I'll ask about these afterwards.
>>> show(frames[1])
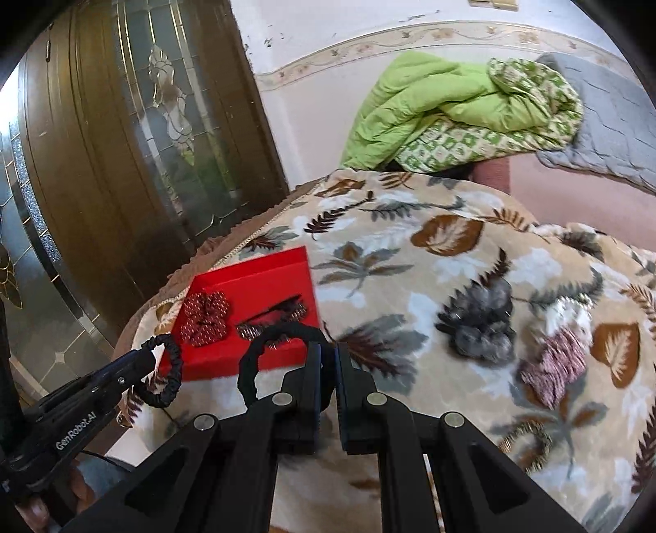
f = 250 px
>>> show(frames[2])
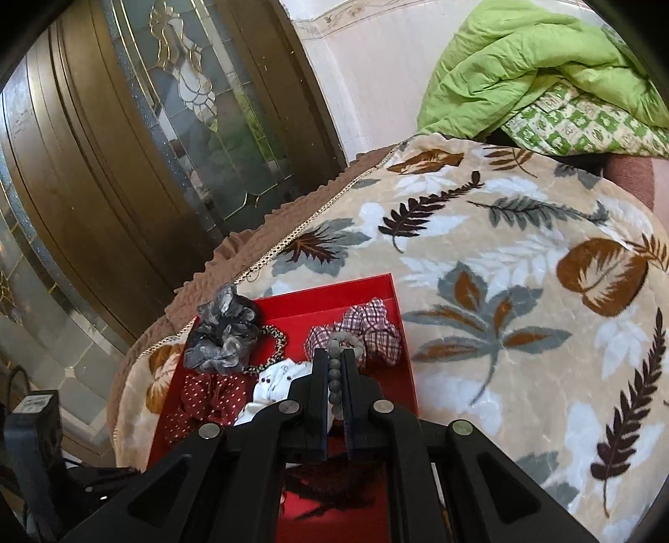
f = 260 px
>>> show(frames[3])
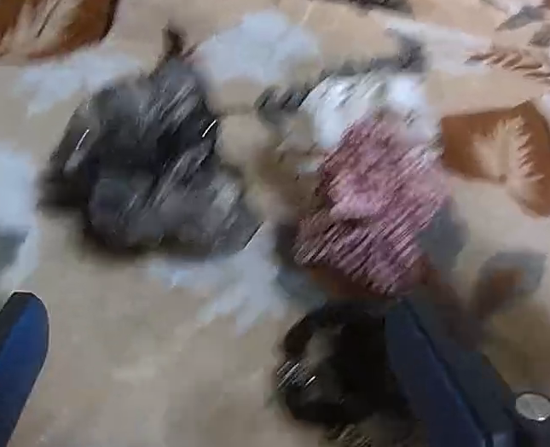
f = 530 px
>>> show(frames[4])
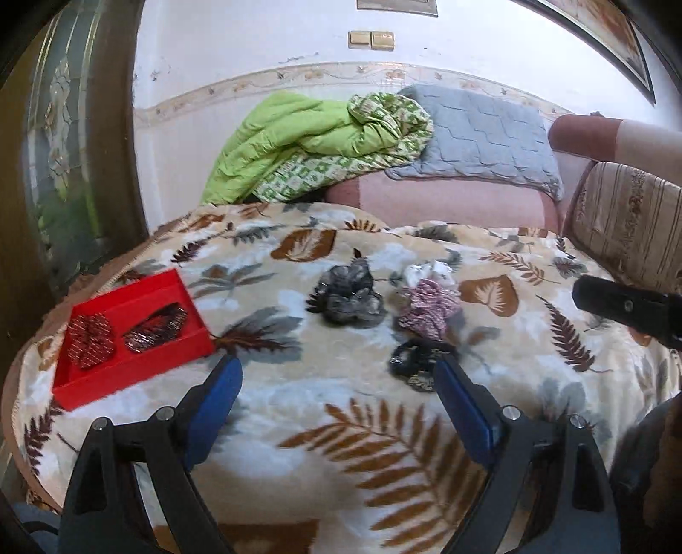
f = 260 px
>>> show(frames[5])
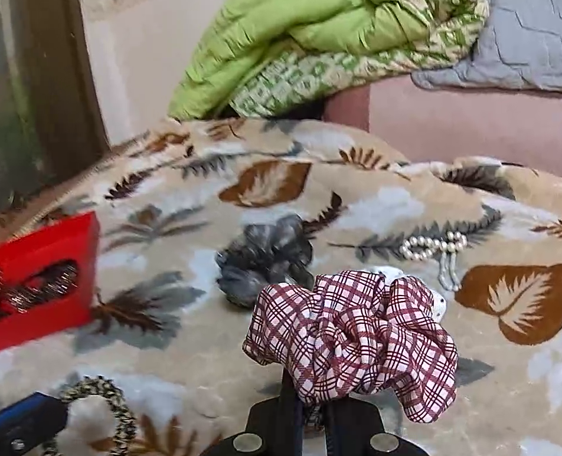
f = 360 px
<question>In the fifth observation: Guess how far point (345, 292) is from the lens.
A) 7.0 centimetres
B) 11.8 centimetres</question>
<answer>B</answer>
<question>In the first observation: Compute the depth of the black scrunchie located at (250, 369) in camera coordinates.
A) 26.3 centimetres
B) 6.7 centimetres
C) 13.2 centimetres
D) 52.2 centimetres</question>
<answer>C</answer>
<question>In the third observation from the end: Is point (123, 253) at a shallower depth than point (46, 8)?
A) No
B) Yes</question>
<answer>B</answer>
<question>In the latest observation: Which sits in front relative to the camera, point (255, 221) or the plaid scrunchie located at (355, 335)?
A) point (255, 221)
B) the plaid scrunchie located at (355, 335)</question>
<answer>B</answer>
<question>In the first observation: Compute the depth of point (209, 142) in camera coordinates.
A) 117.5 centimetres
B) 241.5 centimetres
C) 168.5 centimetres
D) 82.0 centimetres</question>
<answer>D</answer>
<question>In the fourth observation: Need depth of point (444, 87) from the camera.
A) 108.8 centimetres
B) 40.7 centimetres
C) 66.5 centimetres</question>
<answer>C</answer>
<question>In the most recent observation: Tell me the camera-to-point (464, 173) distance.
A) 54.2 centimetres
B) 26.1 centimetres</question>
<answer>A</answer>
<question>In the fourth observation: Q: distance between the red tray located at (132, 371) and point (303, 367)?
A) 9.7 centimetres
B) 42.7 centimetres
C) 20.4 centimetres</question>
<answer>C</answer>
